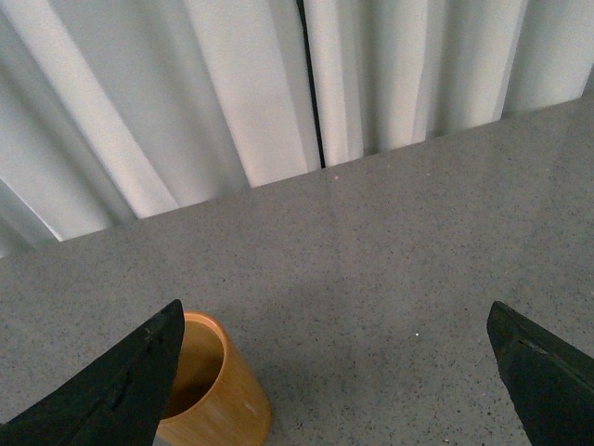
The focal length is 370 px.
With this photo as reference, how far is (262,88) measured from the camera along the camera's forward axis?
1.606 feet

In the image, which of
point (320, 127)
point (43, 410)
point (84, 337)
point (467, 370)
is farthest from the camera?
point (320, 127)

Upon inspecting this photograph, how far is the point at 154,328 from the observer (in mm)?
85

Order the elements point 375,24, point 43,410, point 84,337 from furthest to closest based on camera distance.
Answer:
1. point 375,24
2. point 84,337
3. point 43,410

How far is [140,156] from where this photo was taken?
50.7 cm

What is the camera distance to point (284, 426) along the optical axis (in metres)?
0.331

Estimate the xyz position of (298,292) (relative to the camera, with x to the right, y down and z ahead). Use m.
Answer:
(0.001, 0.075, 0.435)

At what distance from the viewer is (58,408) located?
0.204ft

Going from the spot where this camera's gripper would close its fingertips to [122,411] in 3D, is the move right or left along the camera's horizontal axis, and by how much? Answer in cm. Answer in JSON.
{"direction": "left", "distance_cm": 4.2}

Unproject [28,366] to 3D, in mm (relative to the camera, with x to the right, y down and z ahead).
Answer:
(-314, 161, 426)

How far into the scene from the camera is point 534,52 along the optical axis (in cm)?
56.6

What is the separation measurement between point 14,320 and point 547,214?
69.7 cm

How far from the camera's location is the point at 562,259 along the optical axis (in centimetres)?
40.5

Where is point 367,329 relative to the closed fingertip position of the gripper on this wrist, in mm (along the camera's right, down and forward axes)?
(65, 83, 285)

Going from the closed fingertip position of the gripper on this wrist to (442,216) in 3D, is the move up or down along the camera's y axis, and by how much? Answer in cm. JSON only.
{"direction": "up", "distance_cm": 3.8}

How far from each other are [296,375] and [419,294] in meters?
0.159

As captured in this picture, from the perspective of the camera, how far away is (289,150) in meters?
0.565

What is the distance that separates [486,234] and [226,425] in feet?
1.192

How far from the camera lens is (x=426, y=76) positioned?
1.791ft

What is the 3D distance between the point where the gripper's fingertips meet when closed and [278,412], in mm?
283

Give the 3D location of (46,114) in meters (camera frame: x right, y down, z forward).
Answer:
(-0.335, -0.151, 0.488)

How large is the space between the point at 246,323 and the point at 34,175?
14.24 inches

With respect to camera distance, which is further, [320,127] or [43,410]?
[320,127]

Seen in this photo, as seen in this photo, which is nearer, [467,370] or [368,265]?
[467,370]

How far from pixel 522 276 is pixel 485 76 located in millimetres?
337

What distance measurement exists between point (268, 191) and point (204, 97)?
16.6cm

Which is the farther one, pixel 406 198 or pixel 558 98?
pixel 558 98
